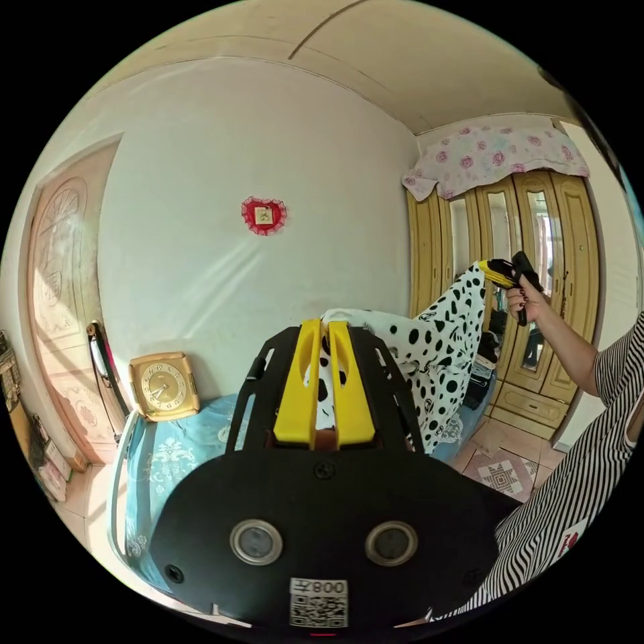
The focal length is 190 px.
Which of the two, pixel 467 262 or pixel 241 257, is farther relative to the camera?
pixel 467 262

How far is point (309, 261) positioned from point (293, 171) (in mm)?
678

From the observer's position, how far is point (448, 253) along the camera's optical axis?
1.458 metres

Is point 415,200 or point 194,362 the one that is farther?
point 415,200

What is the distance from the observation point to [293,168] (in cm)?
103.2

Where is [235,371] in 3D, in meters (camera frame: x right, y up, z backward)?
(-0.571, -0.283, -1.104)

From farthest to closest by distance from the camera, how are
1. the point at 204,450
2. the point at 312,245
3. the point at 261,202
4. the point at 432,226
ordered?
the point at 432,226 > the point at 312,245 > the point at 261,202 > the point at 204,450

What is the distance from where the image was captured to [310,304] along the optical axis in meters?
1.319

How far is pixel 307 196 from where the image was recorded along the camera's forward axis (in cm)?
114.6

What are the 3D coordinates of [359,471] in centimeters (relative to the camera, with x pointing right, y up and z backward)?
(1.0, -4.3, -4.6)

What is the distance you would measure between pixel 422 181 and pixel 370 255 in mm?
1016

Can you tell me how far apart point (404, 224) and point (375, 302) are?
3.176 feet

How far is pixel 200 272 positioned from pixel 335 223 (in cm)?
100.6

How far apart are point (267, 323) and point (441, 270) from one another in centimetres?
162.4

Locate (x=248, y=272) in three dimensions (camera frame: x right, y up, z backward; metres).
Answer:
(-0.461, 0.331, -1.052)

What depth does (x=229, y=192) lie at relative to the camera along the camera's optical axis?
34.43 inches

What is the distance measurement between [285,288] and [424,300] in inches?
55.74

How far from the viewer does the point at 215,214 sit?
0.867m

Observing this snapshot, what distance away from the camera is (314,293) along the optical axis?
132.5 centimetres

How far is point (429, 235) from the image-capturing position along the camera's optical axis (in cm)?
156.9

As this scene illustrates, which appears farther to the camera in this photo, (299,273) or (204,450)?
(299,273)

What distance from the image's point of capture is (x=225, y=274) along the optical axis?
978 millimetres

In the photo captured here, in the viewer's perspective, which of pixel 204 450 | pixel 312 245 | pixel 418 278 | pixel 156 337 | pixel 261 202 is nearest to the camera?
pixel 204 450
